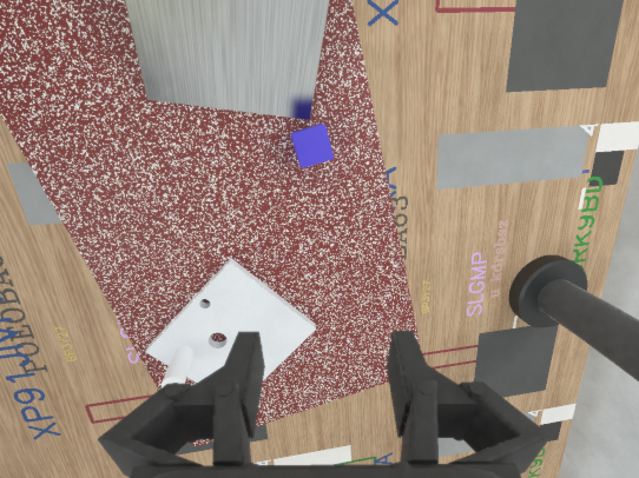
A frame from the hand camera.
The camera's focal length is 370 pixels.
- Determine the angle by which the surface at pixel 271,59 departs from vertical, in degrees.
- 56 degrees
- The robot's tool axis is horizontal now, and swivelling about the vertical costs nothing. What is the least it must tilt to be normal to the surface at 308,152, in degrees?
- 90 degrees
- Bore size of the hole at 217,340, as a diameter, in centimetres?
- 1.9 centimetres
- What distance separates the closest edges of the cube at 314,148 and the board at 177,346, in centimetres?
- 11.5 centimetres
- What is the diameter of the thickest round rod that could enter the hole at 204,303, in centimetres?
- 1.1 centimetres
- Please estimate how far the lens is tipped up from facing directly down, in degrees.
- 19 degrees
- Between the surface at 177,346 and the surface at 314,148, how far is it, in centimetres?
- 24.4 centimetres
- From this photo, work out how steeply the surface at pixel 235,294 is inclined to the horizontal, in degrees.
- 0 degrees
